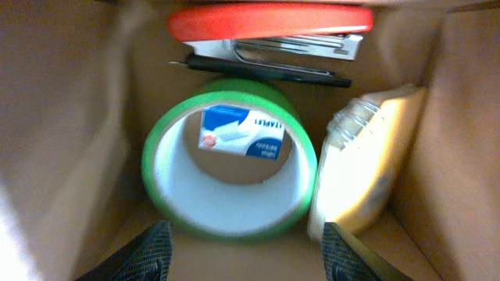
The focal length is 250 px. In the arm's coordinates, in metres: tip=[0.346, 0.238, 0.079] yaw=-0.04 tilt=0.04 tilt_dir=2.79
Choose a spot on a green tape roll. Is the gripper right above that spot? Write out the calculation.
Green tape roll: at (226, 211)
Going straight down, the gripper lands at: (253, 146)
Offset right in the image ≈ -0.016 m
Offset up in the image ≈ -0.040 m
Image right, in the arm's axes = (cos(yaw), sin(yaw)) = (cos(-0.04), sin(-0.04)) = (0.999, -0.040)
Image up, in the arm's axes = (-sin(yaw), cos(yaw)) = (0.040, 0.999)
Move = offset right * image right + offset up * image up = -0.016 * (0.999, -0.040) + (-0.040) * (0.040, 0.999) = (-0.018, -0.039) m
Target = tip + move = (0.346, 0.238) + (-0.018, -0.039) = (0.328, 0.199) m
Length of the move = sqrt((-0.018)^2 + (-0.039)^2) = 0.043 m
Lined up (within 0.02 m)? 0.043 >= 0.02, so no
